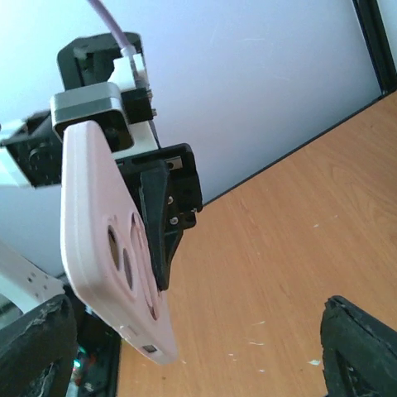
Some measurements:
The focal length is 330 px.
Determine if the end effector, advanced 3cm along its pointing direction, would still be short of the pink phone case near column 107, row 248.

no

Looking down from my wrist, is the pink phone case near column 107, row 248 off to my left?

yes

